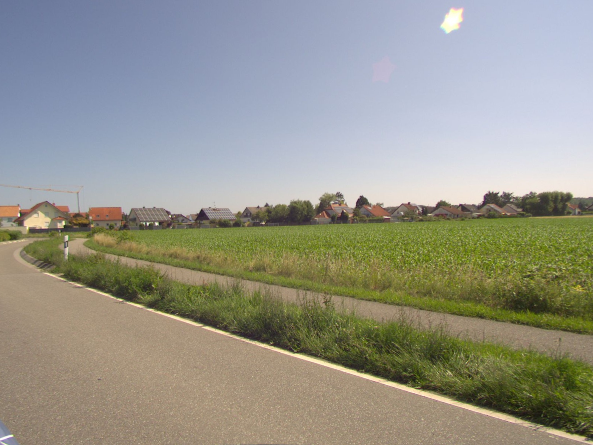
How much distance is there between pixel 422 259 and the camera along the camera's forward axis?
17.3m

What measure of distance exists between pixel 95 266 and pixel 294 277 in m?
5.86

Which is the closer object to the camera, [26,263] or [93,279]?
[93,279]

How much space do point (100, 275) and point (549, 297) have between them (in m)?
9.93

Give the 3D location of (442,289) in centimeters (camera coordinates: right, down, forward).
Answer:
(325, 146, 856)

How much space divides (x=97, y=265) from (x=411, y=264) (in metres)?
11.8

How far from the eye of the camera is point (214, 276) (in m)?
11.6

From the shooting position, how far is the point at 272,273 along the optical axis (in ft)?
38.7

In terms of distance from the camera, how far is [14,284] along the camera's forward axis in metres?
9.07

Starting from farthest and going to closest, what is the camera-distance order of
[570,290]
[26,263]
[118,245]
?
[118,245] > [26,263] > [570,290]

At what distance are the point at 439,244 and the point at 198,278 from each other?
61.8 feet

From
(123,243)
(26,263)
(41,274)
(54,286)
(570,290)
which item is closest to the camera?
(570,290)

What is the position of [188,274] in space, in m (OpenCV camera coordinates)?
(-3.54, 1.67, 11.85)

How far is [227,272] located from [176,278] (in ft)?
5.49

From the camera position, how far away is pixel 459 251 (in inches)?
781

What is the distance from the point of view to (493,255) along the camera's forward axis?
60.3 feet

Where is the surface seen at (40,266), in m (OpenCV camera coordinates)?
(-9.99, 1.68, 13.74)

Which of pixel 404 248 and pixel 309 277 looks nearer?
pixel 309 277

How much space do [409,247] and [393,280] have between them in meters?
13.3

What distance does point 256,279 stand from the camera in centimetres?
1090

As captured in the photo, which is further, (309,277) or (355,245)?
(355,245)

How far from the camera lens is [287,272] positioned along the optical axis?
1153 centimetres

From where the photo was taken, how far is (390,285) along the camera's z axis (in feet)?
30.7
